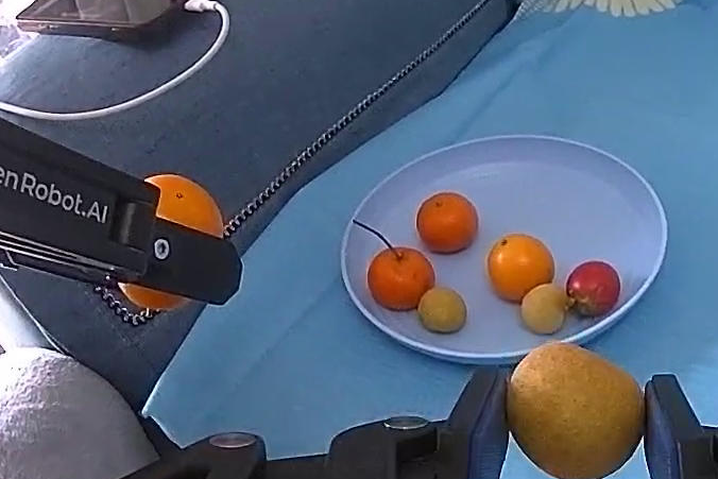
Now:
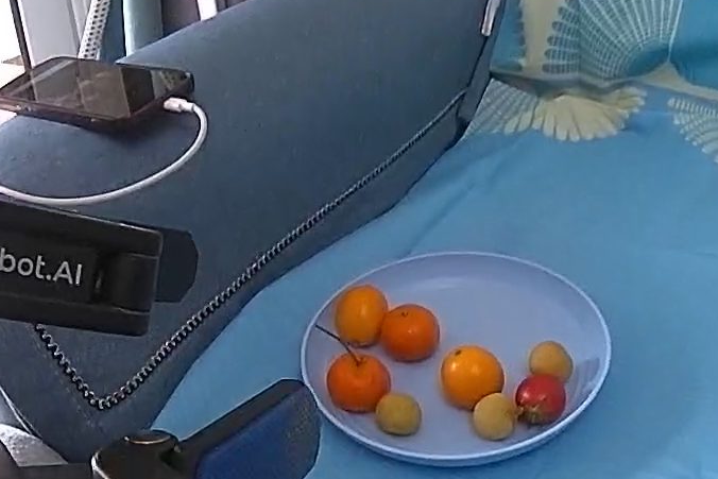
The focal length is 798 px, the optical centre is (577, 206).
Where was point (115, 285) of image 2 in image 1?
moved
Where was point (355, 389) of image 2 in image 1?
[396, 285]
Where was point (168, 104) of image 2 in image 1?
[189, 5]
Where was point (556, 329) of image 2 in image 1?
[608, 214]
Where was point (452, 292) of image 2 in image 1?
[499, 179]
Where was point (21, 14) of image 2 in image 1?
out of view
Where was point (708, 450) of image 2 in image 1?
out of view
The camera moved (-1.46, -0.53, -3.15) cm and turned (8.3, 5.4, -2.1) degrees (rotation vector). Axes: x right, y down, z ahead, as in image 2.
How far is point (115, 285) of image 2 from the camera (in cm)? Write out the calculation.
Match in image 1: it moved, so can't triangulate
Depth by eye ≈ 14.1 cm
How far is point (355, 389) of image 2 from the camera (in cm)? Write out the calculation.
Match in image 1: (396, 285)
Lens distortion: too large to triangulate
Depth by eye ≈ 45.8 cm
